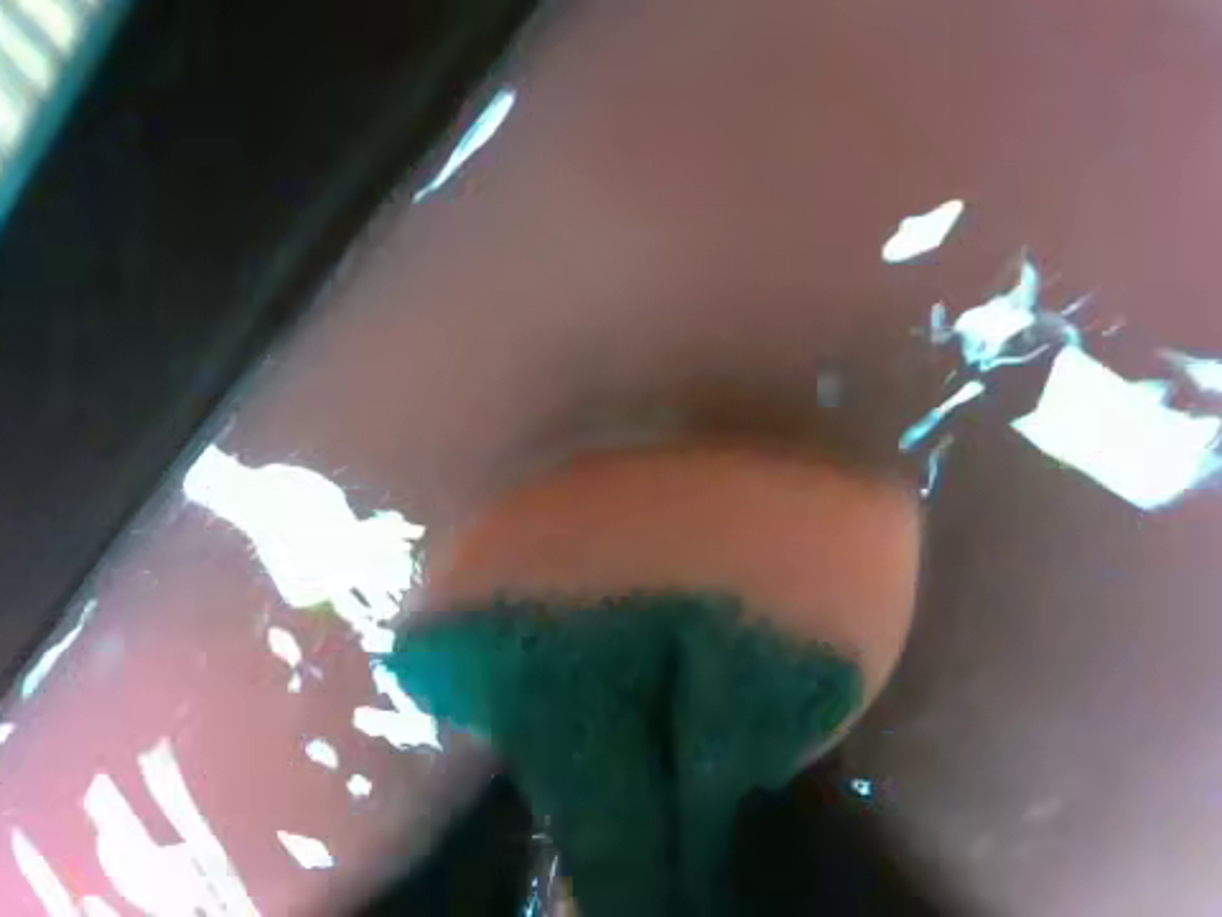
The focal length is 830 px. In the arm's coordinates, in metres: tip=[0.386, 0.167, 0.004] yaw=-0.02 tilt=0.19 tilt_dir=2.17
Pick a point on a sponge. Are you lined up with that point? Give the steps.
Sponge: pixel (655, 635)
Going straight down, the gripper lands at: (652, 730)
Gap right in the picture: about 0.002 m
Gap up in the picture: about 0.026 m
Picture right, in the arm's axes = (cos(yaw), sin(yaw)) = (cos(-0.02), sin(-0.02)) = (1.000, -0.020)
Picture up, in the arm's axes = (-sin(yaw), cos(yaw)) = (0.020, 1.000)
Move = gap right * picture right + gap up * picture up = 0.002 * (1.000, -0.020) + 0.026 * (0.020, 1.000) = (0.003, 0.026) m
New position = tip + move = (0.386, 0.167) + (0.003, 0.026) = (0.389, 0.193) m
Length of the move = sqrt(0.003^2 + 0.026^2) = 0.026 m
Lined up (within 0.02 m)? 0.026 >= 0.02, so no
